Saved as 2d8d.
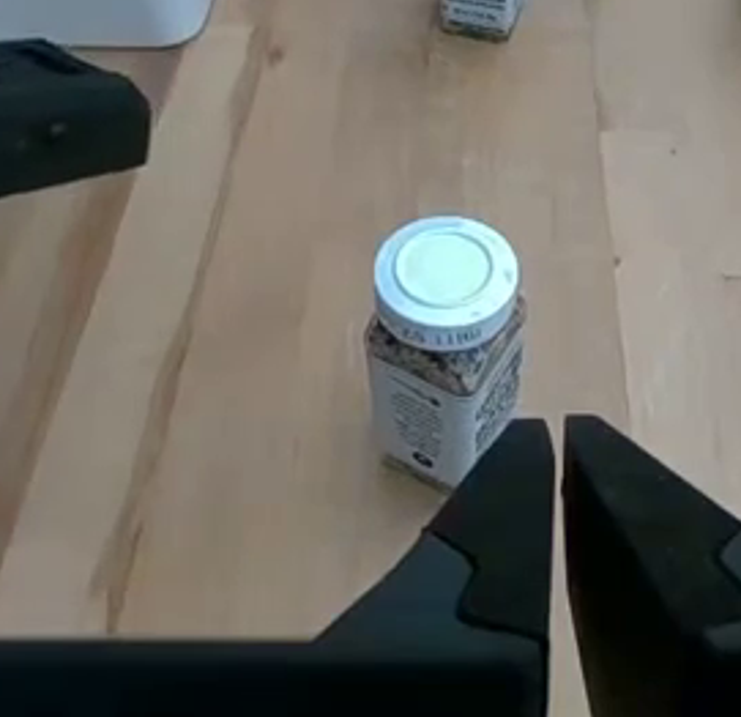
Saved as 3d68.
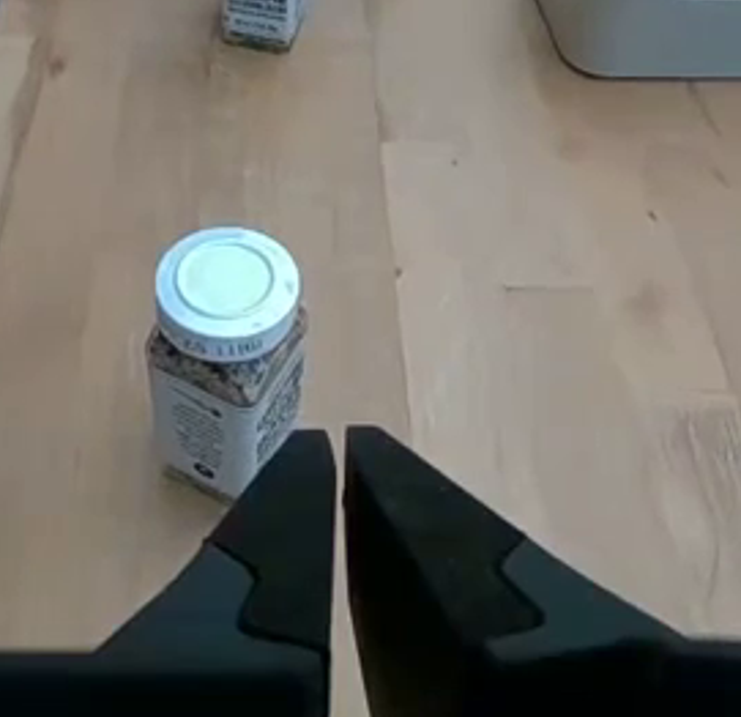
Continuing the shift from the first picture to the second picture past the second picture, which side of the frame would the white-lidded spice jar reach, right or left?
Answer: Left
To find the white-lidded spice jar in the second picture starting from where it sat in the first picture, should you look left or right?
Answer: Left
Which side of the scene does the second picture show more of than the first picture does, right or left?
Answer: Right
